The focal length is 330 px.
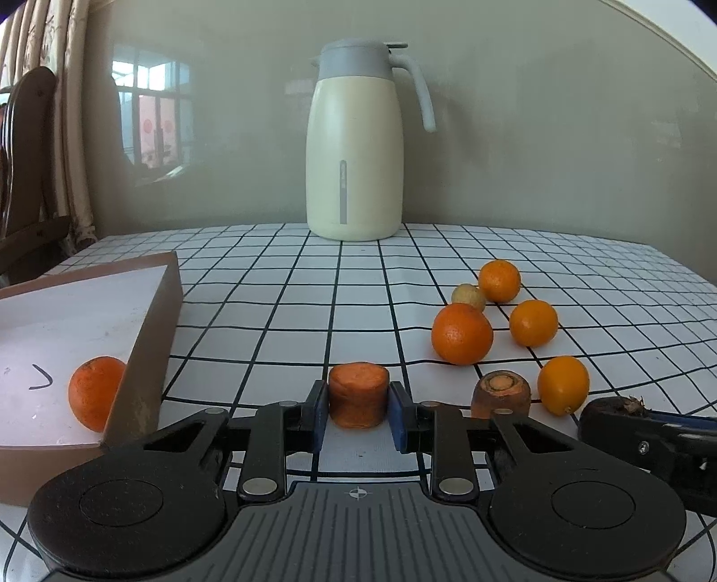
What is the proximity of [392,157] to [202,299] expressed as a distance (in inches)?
11.25

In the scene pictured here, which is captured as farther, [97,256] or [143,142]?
[143,142]

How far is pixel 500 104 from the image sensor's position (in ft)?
1.50

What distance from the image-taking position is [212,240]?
44.4cm

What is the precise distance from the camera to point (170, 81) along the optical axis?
0.42 m

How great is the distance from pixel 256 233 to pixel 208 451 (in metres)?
0.44

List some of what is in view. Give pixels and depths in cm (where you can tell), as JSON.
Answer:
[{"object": "small yellowish fruit", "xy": [468, 297]}, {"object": "cream thermos jug", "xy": [354, 148], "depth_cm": 37.2}, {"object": "cardboard box", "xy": [148, 340], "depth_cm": 15.8}, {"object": "orange carrot chunk", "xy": [357, 394], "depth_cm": 13.9}, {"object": "wooden chair", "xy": [27, 179]}]

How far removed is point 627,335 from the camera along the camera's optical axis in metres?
0.23

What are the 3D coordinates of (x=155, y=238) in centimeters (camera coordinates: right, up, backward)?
(-33.2, 11.5, -46.7)

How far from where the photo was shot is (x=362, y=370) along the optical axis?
151mm

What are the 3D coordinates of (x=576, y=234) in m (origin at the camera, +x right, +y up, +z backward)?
(0.434, 0.149, -0.552)

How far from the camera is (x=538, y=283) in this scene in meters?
0.32

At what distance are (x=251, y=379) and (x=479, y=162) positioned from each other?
1.656ft

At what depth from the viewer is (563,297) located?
0.960 ft

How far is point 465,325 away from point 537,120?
0.51 metres

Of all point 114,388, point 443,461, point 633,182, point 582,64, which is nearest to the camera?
point 443,461

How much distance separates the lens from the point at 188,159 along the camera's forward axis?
0.49 meters

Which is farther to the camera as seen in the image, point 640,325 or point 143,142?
point 143,142
